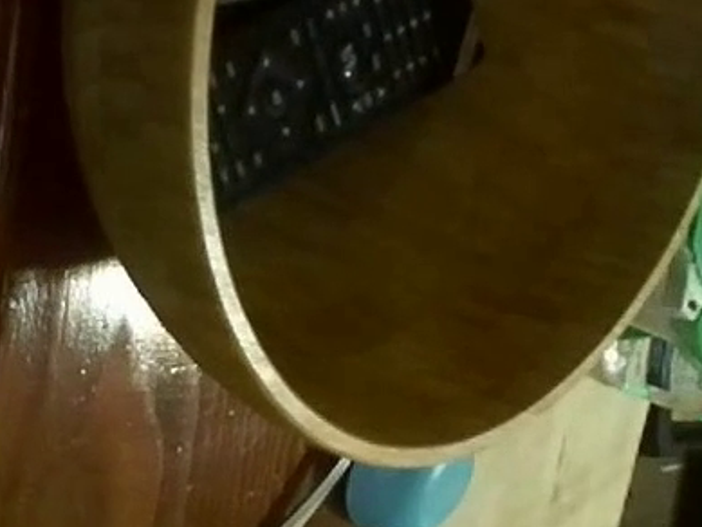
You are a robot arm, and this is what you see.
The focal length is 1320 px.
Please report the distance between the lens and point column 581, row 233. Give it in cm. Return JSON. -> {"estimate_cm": 52.3}
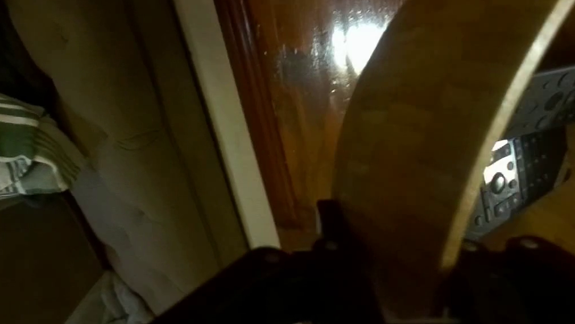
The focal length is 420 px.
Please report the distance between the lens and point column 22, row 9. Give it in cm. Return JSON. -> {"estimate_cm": 65.2}
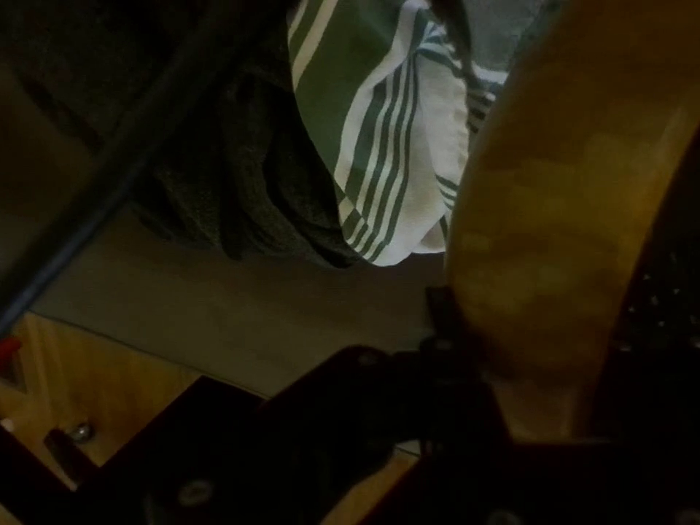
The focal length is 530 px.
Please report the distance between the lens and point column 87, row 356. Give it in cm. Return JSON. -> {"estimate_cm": 181.8}
